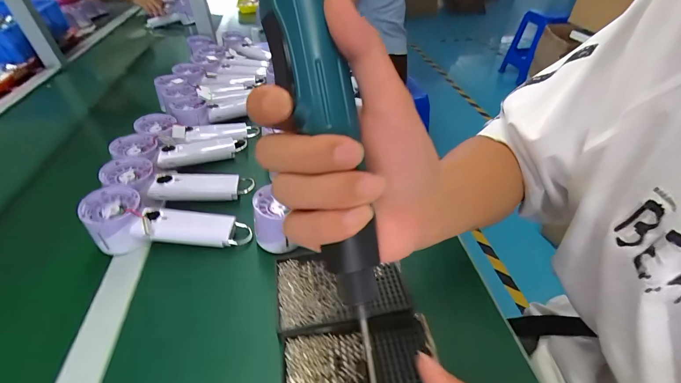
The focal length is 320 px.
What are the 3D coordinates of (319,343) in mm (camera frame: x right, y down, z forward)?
(-20, 144, 299)

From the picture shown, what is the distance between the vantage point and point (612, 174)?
0.25 meters

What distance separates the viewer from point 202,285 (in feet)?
1.31

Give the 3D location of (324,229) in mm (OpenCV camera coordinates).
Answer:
(-8, 18, 151)

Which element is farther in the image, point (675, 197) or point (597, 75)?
point (597, 75)

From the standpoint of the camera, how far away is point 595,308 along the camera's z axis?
276mm

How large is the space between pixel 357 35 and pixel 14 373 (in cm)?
111.4

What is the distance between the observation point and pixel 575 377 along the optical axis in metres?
0.34

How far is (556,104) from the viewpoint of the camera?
0.27 meters

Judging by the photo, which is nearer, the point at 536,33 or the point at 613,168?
the point at 613,168

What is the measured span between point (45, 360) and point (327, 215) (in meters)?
1.08

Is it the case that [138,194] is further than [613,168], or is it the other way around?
[138,194]

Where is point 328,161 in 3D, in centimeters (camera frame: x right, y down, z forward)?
(-0.5, -1.4, 14.7)

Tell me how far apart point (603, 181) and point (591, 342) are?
0.21 metres

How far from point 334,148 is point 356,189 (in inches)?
0.87

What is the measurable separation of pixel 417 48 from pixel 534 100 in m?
2.27

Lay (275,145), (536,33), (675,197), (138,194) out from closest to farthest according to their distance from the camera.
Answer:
(275,145) → (675,197) → (138,194) → (536,33)

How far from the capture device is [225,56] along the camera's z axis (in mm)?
795

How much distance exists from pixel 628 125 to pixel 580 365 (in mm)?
269

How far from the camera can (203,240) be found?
397mm

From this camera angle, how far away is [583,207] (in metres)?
0.28

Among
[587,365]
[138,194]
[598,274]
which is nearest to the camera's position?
[598,274]

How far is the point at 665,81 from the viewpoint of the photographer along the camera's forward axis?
21.3 cm
